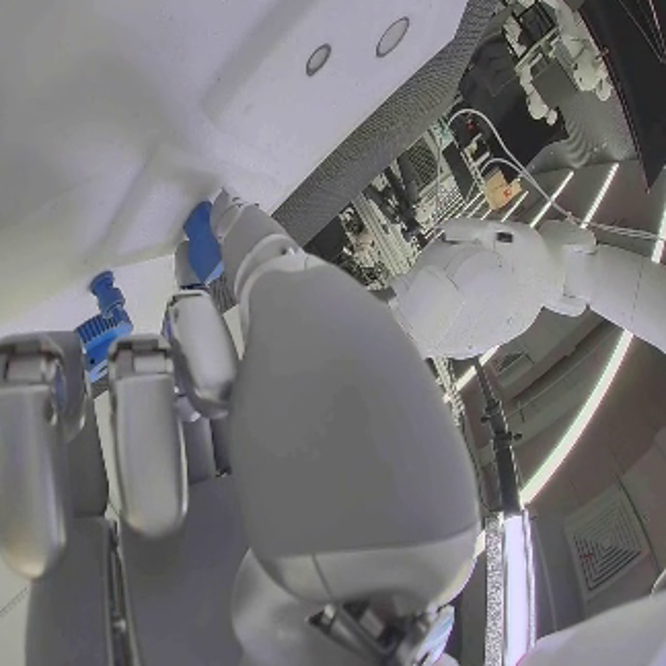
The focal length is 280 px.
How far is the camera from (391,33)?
4.32 inches

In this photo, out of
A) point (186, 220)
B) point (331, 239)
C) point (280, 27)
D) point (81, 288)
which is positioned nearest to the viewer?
point (280, 27)

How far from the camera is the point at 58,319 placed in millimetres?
94

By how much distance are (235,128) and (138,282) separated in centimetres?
10.3

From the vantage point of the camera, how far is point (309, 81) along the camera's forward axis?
0.341 ft

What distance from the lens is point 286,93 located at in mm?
101

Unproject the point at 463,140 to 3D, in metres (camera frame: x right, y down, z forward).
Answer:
(2.109, -2.247, 3.706)

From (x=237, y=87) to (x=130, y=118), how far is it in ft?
0.130

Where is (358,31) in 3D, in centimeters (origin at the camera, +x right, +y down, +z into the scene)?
(1.8, -10.2, 9.3)

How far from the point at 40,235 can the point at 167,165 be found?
52mm

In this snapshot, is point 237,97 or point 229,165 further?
point 229,165

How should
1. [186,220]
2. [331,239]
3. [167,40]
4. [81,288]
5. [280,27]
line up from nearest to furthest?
[167,40], [280,27], [81,288], [186,220], [331,239]

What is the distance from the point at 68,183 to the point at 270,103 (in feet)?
0.273

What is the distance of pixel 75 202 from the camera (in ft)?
0.191

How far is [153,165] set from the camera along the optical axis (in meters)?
0.078

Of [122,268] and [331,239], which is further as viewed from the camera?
[331,239]

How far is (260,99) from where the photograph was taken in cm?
9.3

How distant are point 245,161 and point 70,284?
0.325ft

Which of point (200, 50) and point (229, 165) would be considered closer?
point (200, 50)

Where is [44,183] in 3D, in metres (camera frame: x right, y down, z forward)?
(-0.077, -0.033, 0.043)

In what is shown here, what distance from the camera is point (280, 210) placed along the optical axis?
27.0 centimetres

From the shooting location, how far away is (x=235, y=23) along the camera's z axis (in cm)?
5.6

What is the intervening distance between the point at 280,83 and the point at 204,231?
0.215ft
